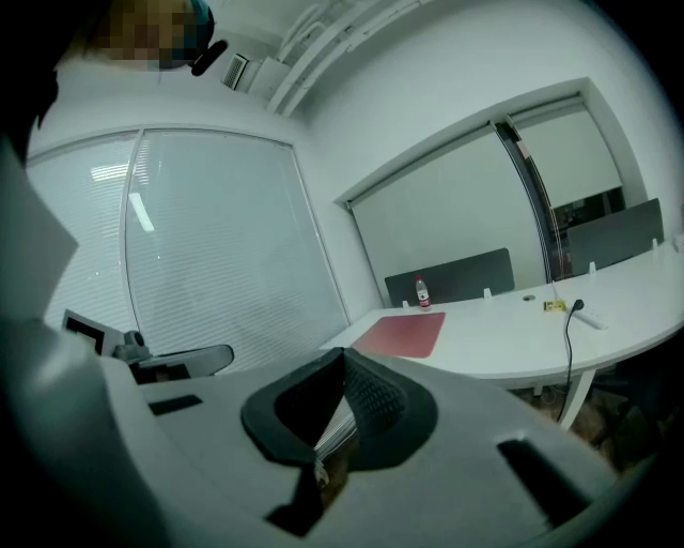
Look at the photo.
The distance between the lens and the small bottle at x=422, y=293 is 92 centimeters.
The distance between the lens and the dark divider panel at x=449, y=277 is 87 centimeters.
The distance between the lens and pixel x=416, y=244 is 116 centimeters.
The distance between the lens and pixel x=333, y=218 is 137 centimeters.
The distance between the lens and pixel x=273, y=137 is 112 centimeters.
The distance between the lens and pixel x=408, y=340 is 70 centimeters.
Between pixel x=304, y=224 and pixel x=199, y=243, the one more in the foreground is pixel x=199, y=243.
